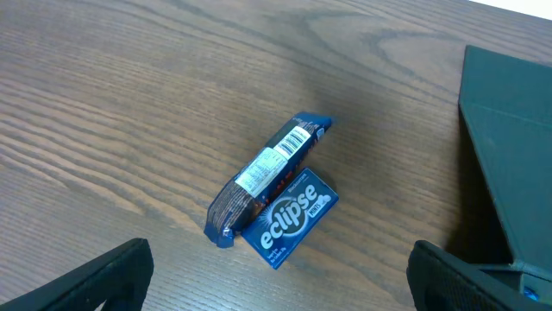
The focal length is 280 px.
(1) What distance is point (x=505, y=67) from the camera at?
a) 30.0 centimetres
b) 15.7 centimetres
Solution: a)
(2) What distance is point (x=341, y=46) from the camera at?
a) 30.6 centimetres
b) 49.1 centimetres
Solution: a)
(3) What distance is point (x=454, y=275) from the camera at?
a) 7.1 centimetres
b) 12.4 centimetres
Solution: a)
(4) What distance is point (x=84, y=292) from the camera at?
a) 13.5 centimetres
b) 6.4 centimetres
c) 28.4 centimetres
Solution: b)
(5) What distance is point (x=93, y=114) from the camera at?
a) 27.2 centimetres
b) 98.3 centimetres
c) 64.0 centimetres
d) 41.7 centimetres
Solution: a)
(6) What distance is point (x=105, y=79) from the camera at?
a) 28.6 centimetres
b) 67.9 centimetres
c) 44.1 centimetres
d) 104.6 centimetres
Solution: a)
